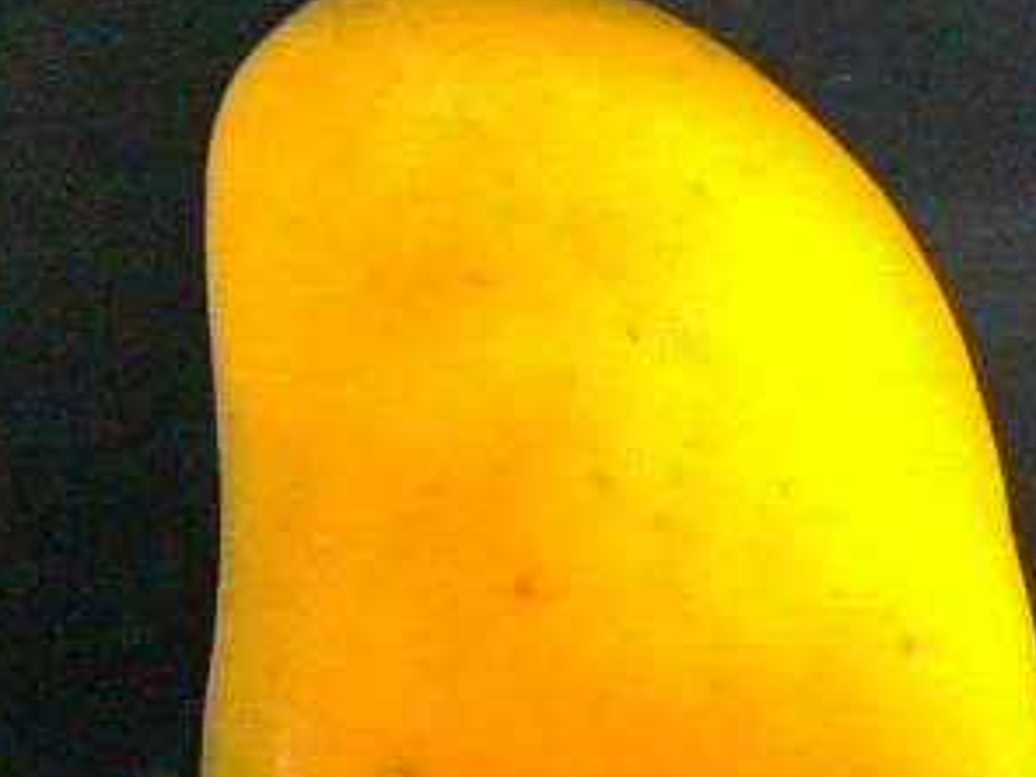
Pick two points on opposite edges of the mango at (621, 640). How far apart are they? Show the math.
Actual size ≈ 5.3 cm
Edge pixels: (215, 640), (1034, 640)
Size in the image = 1034 - 215 = 819 px
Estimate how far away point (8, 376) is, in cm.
13.5
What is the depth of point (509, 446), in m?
0.08
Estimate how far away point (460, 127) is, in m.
0.09
